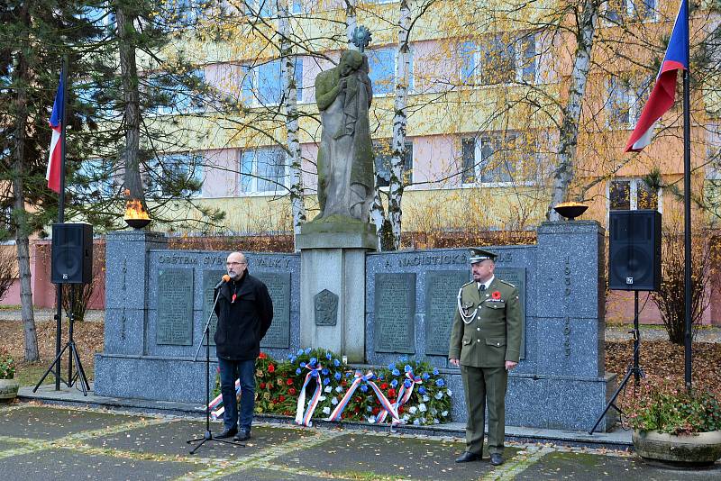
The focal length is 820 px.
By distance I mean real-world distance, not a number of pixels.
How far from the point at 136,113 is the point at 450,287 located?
31.8 ft

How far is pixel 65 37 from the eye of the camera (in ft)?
55.2

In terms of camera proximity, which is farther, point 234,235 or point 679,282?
point 234,235

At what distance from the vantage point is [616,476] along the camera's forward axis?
293 inches

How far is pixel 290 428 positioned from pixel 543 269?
3573 mm

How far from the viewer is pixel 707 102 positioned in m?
21.1

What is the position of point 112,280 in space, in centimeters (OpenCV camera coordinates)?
(-379, 61, 1255)

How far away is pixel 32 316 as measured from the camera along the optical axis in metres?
17.3

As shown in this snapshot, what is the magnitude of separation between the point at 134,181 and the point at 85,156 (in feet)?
4.67

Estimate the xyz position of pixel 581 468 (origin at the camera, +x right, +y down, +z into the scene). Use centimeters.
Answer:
(208, 215, 773)

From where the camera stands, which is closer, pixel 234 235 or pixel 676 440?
pixel 676 440

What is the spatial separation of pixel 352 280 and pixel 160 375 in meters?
3.20

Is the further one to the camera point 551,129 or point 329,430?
point 551,129

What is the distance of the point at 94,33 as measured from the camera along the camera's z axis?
57.5 feet

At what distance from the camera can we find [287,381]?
10.6m

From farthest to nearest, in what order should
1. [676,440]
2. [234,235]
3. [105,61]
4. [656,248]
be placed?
[234,235] > [105,61] > [656,248] > [676,440]

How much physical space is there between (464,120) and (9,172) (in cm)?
1293

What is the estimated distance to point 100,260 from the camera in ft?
88.0

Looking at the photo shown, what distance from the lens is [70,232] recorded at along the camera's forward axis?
12.5 metres

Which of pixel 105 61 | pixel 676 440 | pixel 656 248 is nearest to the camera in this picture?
pixel 676 440

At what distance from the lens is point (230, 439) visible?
916 cm

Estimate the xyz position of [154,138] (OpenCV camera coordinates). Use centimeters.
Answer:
(-448, -222, 1788)

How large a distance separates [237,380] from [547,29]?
903 cm
